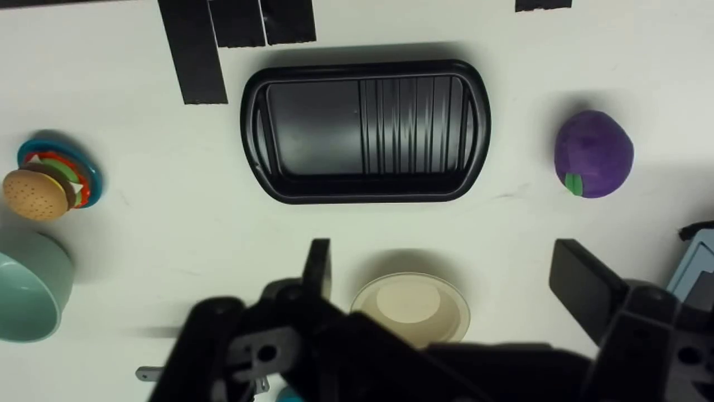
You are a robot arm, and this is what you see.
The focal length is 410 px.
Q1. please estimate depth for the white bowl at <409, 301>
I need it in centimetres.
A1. about 57.4cm

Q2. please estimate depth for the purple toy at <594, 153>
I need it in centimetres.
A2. about 39.2cm

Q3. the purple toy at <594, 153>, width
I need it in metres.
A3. about 0.082m

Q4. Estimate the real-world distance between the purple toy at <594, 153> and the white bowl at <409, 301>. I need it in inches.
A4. about 11.9in

